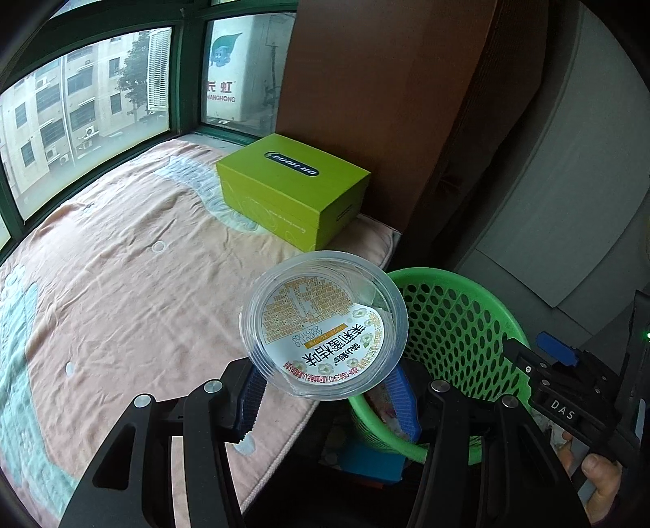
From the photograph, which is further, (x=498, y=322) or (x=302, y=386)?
(x=498, y=322)

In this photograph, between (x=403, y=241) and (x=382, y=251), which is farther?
(x=403, y=241)

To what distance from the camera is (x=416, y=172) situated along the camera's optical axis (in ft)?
1.181

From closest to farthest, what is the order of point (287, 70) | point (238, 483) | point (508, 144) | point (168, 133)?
point (238, 483), point (287, 70), point (508, 144), point (168, 133)

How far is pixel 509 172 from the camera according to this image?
18.43 inches

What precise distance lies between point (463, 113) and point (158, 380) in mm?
532

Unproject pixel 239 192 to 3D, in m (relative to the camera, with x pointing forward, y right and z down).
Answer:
(0.365, -0.135, -0.133)

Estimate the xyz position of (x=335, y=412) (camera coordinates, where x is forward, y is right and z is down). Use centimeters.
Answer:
(41.9, 2.0, 25.4)

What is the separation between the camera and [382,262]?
383 mm

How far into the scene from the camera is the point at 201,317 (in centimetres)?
27.4

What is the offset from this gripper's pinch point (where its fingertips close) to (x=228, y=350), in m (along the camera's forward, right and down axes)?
(0.125, -0.106, 0.048)

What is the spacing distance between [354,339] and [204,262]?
0.966 ft

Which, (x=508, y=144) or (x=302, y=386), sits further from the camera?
(x=508, y=144)

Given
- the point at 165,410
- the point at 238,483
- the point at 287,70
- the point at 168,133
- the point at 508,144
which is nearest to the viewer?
the point at 165,410

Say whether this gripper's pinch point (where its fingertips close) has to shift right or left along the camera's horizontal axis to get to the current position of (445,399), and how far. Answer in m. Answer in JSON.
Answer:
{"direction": "right", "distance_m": 0.039}

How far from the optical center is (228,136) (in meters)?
0.620

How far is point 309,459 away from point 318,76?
2.146ft

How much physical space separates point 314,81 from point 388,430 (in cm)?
49.2

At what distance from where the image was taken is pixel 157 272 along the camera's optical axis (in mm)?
300

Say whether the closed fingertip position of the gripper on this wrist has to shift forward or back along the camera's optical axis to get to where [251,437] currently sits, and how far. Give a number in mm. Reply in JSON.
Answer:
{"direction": "forward", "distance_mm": 71}

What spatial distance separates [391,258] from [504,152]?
0.494m

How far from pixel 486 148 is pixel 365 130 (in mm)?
404

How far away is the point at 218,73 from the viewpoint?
2.257 ft

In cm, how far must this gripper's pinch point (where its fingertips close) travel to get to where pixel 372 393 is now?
27.6

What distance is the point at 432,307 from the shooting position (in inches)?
14.89

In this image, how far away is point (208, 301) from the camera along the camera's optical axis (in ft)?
0.950

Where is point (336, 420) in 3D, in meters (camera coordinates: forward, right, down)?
(0.411, 0.023, 0.269)
